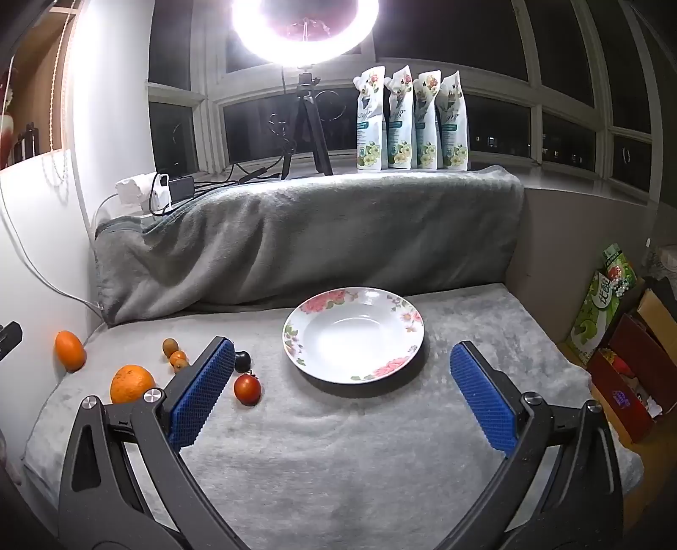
Query: Is there a red tomato in view?
Result: yep
Query: point 438,219 or the dark plum nearer to camera
If something is missing from the image, reply "missing".
Result: the dark plum
Query: the depth at the large orange? If something is missing from the image, reply "missing".
Result: 21.8 centimeters
Query: Point 218,150 from point 414,226, distance?
Result: 102.0 centimeters
Query: What's the distance to the plate from the camera position? If something is missing from the image, reply "missing".
Result: 35.3 centimeters
Query: What depth does the camera see point 412,458 at?
Result: 18.6 centimeters
